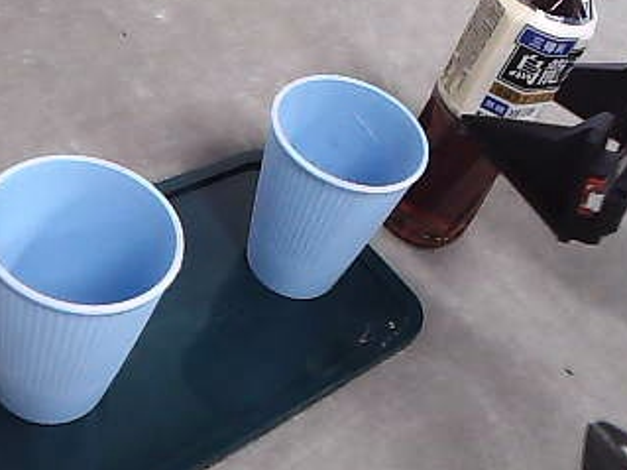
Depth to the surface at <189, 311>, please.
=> 0.479 m
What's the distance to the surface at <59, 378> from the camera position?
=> 0.374 m
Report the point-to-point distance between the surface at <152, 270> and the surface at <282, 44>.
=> 0.340 m
